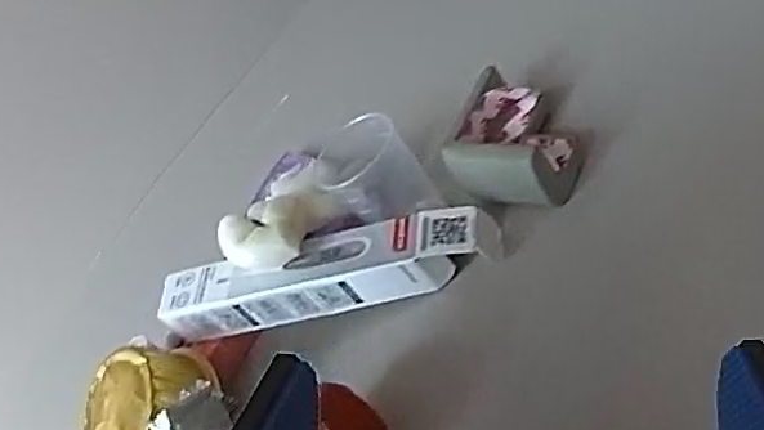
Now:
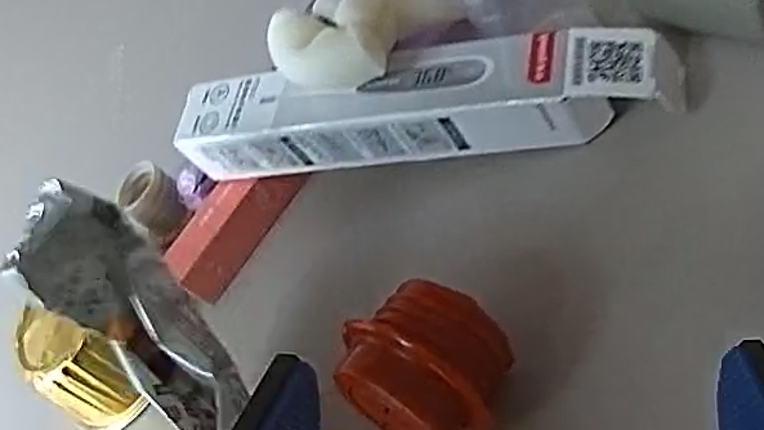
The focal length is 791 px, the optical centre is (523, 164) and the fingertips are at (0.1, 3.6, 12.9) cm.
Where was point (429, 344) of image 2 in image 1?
[333, 420]
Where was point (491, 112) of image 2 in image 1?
[372, 274]
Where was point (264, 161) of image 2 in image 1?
[224, 325]
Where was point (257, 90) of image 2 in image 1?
[214, 274]
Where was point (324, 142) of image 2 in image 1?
[264, 307]
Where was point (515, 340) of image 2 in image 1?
[388, 420]
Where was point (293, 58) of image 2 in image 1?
[237, 249]
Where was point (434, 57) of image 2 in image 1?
[332, 241]
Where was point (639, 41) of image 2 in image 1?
[464, 215]
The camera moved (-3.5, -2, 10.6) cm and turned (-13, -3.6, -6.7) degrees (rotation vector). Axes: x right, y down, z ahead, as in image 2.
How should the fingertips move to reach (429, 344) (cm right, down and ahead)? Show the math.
Same point in image 1: (333, 420)
Lens distortion: too large to triangulate
Depth by eye: about 18.3 cm
Right of the camera = (x - centre x) * depth / focal length = (429 - 523) * 18.3 / 791 = -2.2 cm
Down from the camera = (y - centre y) * depth / focal length = (344 - 164) * 18.3 / 791 = 4.2 cm
From the fingertips = (right, down, depth) - fingertips = (-2.2, 4.2, 18.3) - (0.1, 3.6, 12.9) = (-2.3, 0.6, 5.4) cm
Would the fingertips close on that exact spot? no
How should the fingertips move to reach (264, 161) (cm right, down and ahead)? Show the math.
Same point in image 1: (224, 325)
Lens distortion: too large to triangulate
Depth by eye: about 26.1 cm
Right of the camera: about -8.9 cm
Down from the camera: about -0.1 cm
From the fingertips = (right, down, depth) - fingertips = (-8.9, -0.1, 26.1) - (0.1, 3.6, 12.9) = (-9.0, -3.7, 13.2) cm
Would the fingertips close on that exact spot? no
